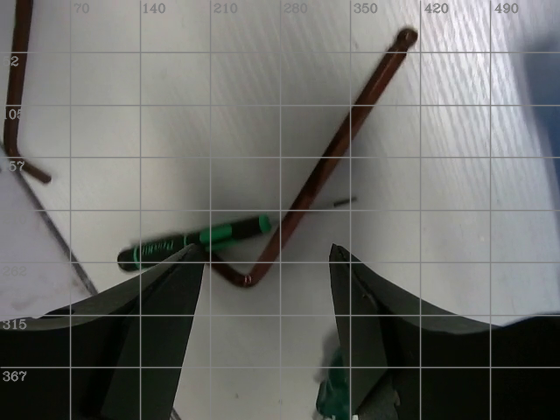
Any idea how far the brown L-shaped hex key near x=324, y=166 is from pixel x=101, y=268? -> 7.0 inches
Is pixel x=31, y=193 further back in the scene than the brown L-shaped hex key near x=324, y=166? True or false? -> true
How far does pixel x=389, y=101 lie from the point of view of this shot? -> 6.0 inches
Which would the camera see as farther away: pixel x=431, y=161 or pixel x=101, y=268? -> pixel x=101, y=268
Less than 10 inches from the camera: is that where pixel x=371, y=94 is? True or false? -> true
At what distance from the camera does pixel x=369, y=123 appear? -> 6.2 inches
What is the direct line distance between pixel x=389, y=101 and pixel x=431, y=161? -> 1.3 inches
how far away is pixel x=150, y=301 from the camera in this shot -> 3.5 inches
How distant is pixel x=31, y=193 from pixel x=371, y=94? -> 9.1 inches
